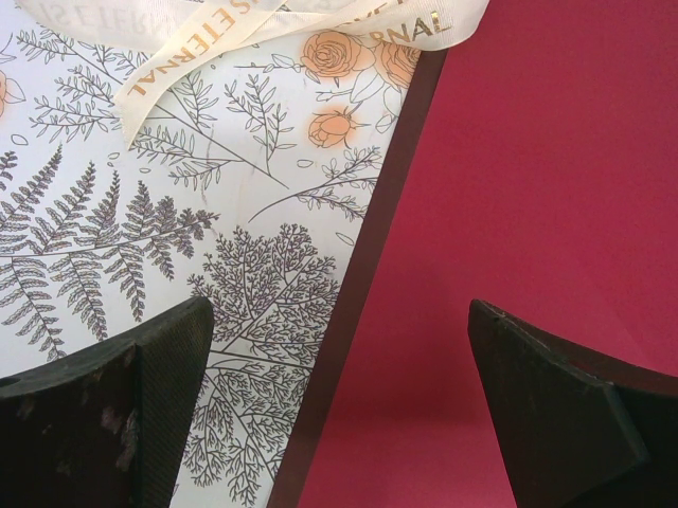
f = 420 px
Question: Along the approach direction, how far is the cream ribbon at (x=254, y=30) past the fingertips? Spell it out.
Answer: Thirteen centimetres

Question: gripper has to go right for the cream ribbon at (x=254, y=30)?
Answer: No

